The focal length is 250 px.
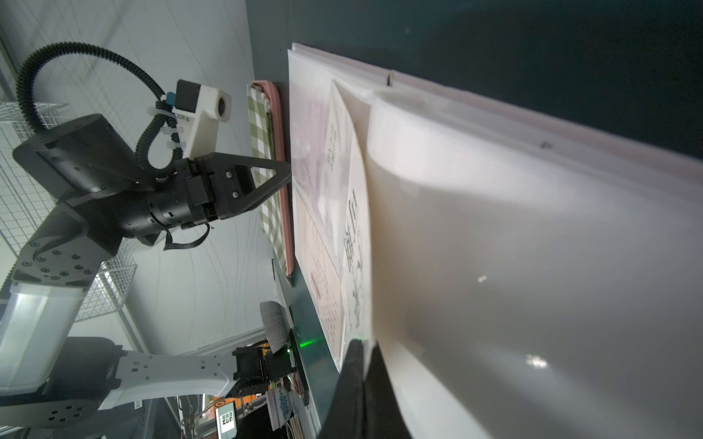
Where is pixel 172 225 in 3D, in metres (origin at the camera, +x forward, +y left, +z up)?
(0.268, 0.199, -0.010)

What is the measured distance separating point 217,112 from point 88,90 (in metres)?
0.424

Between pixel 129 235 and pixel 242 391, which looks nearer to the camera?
pixel 129 235

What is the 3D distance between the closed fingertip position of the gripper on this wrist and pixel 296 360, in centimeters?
53.2

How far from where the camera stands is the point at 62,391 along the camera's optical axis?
12.89 inches

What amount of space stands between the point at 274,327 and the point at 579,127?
1.971 feet

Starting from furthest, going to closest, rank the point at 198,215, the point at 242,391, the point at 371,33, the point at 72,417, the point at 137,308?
the point at 137,308, the point at 242,391, the point at 72,417, the point at 198,215, the point at 371,33

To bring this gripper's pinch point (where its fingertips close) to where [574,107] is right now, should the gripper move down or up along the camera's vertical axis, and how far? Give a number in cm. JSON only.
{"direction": "up", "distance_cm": 7.4}

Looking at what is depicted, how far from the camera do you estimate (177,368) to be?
1.451 ft

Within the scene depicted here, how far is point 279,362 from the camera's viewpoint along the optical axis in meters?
0.564

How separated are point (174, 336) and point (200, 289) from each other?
7.35 inches

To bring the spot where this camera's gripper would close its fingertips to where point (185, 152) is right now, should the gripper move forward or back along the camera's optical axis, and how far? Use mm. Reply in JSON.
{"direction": "forward", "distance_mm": 164}

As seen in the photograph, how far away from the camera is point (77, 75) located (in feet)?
1.490

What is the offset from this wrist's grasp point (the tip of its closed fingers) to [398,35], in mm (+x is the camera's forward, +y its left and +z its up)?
(5, -17, 119)

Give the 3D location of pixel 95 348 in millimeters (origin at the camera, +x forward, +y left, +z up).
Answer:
(376, 397, -189)

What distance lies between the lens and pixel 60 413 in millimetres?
332

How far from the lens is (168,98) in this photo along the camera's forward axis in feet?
0.879

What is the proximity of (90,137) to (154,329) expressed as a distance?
0.766 meters

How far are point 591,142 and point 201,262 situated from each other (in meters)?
0.851

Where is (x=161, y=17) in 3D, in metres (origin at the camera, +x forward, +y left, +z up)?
(0.473, 0.373, 0.357)

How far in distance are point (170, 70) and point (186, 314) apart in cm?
64.9

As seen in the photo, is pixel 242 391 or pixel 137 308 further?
pixel 137 308

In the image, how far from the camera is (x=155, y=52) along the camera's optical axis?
1.606ft

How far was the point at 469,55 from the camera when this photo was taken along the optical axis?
0.077 meters

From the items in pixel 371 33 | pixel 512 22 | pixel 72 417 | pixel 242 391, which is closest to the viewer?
pixel 512 22

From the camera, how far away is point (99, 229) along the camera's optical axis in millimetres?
252

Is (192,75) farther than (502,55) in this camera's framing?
Yes
